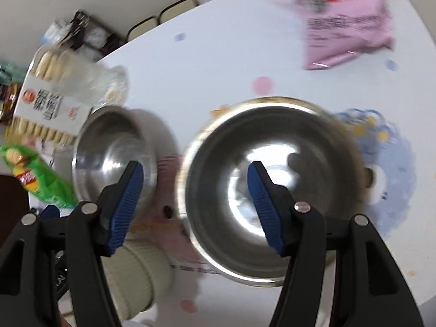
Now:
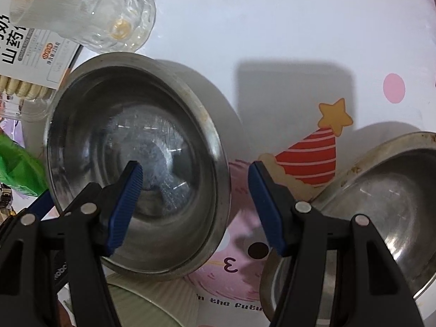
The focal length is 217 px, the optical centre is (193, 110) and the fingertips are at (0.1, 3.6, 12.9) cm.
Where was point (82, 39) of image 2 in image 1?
[91, 102]
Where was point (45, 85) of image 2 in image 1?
[71, 134]
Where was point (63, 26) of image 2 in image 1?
[80, 95]
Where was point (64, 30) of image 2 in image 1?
[80, 97]
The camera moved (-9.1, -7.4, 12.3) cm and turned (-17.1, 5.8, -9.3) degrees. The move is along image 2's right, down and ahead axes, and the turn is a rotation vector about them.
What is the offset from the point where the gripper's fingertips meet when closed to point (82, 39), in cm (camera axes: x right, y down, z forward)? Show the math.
Match in image 1: (91, 102)
Lens distortion: too large to triangulate
Estimated depth ≈ 15.9 cm
Right of the camera ≈ -9.4 cm
Down from the camera ≈ -6.0 cm
From the fingertips = (right, down, depth) - fingertips = (-9.4, -6.0, 15.9) - (0.1, 3.6, 12.9) = (-9.5, -9.6, 3.0) cm
Would the fingertips close on that exact spot? no
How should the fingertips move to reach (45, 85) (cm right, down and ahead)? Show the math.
Match in image 1: (71, 134)
Lens distortion: too large to triangulate
Estimated depth ≈ 21.7 cm
Right of the camera ≈ -18.0 cm
Down from the camera ≈ -3.0 cm
From the fingertips = (right, down, depth) - fingertips = (-18.0, -3.0, 21.7) - (0.1, 3.6, 12.9) = (-18.1, -6.6, 8.8) cm
Would the fingertips close on that exact spot? no
